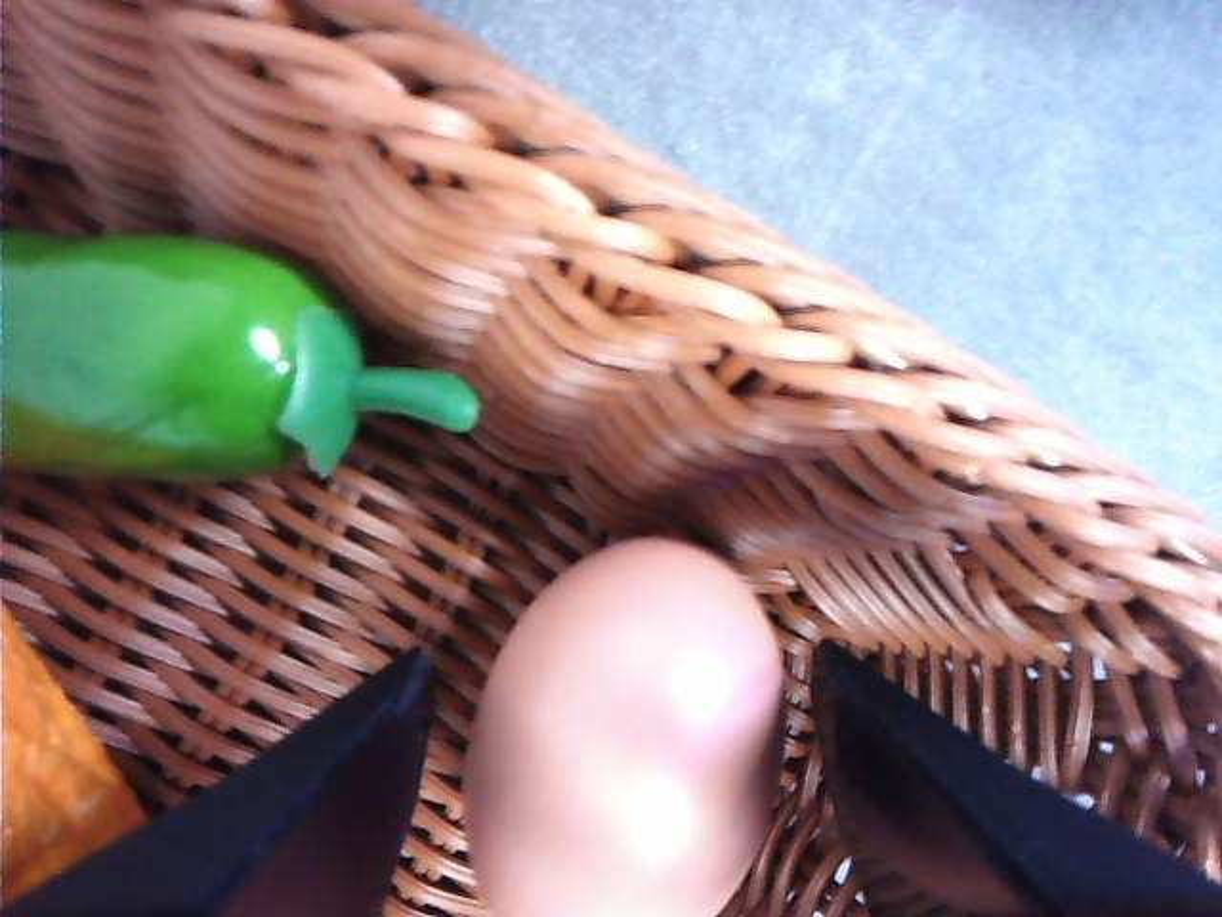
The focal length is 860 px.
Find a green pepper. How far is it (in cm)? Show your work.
Location: (174, 365)
Opposite edges: (234, 475), (242, 248)
Size in the image = √((242 − 234)² + (475 − 248)²) = 227 px
Actual size ≈ 2.8 cm
Depth = focal length × actual size / size in the image = 860 × 2.8 / 227 = 10.6 cm
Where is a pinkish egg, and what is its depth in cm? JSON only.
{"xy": [629, 755], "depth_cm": 11.1}
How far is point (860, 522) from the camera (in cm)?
11.6
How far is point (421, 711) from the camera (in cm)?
11.3
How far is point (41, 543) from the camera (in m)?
0.14
